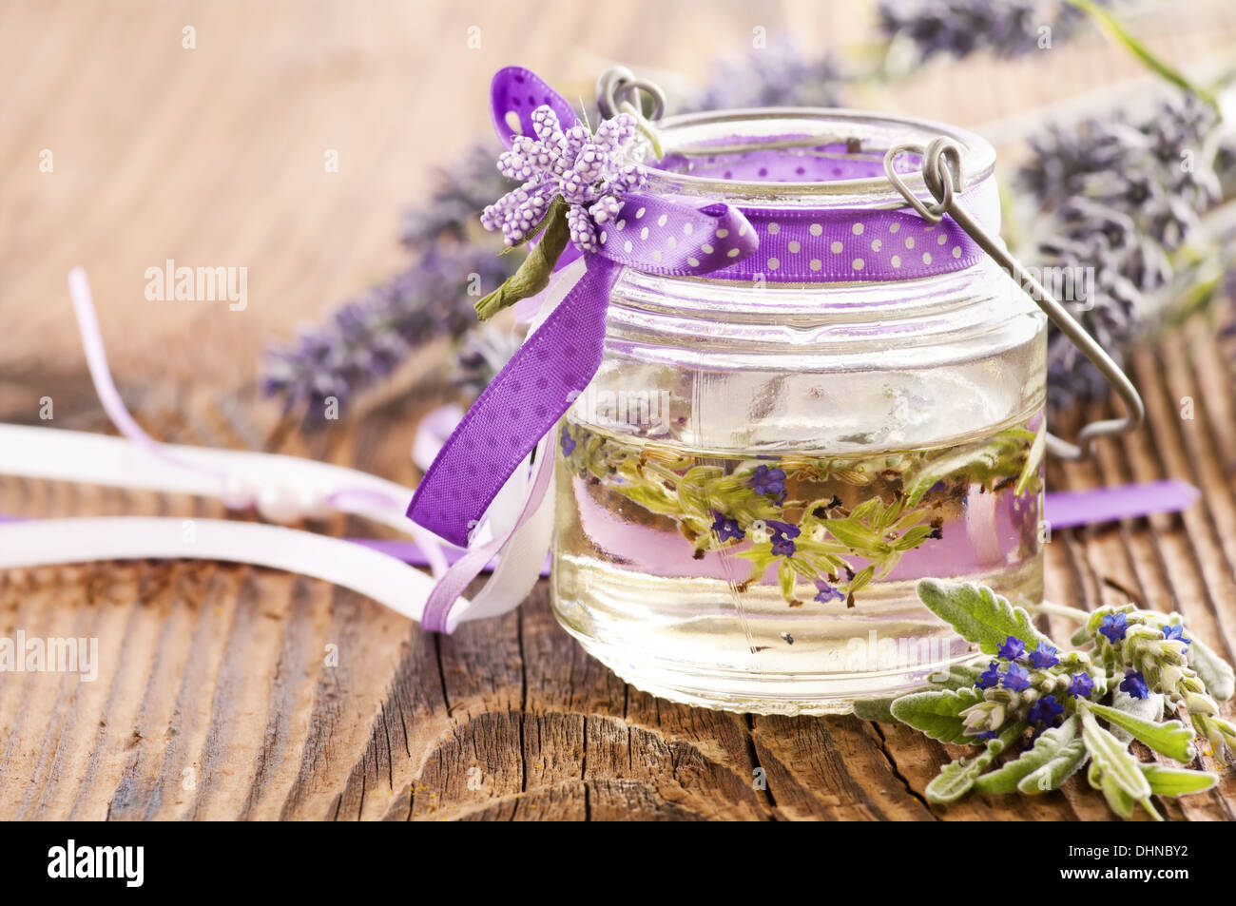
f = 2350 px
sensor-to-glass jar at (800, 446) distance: 0.34m
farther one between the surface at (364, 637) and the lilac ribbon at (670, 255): the surface at (364, 637)
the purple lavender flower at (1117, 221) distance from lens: 0.45m
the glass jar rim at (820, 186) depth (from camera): 0.34m
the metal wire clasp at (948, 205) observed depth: 0.33m
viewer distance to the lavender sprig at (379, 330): 0.50m
